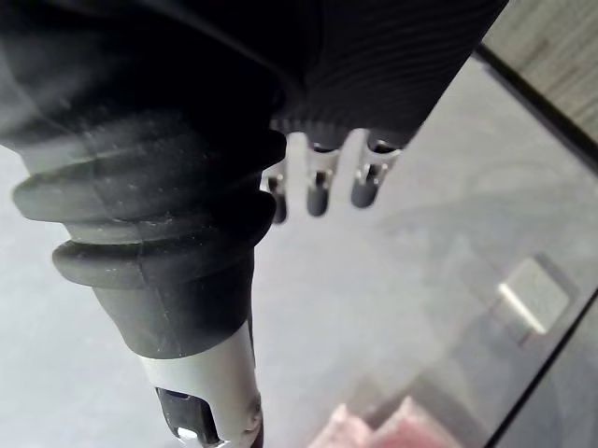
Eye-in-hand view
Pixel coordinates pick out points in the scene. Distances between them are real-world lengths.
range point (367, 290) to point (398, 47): 14.8 in
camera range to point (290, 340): 14.3 in
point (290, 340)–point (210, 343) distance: 12.1 in
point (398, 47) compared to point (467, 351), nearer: point (398, 47)
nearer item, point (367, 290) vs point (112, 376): point (112, 376)
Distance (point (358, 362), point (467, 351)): 6.7 in
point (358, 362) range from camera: 14.6 in
